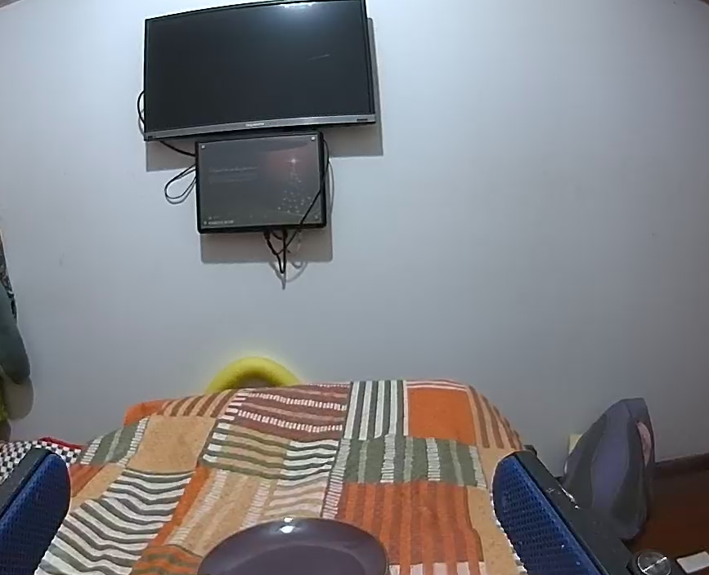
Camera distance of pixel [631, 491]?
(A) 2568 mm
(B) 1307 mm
B
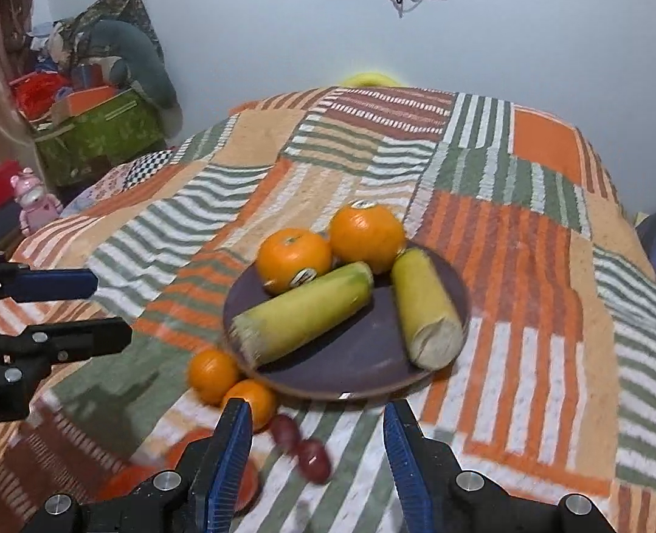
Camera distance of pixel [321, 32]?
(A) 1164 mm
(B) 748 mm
A
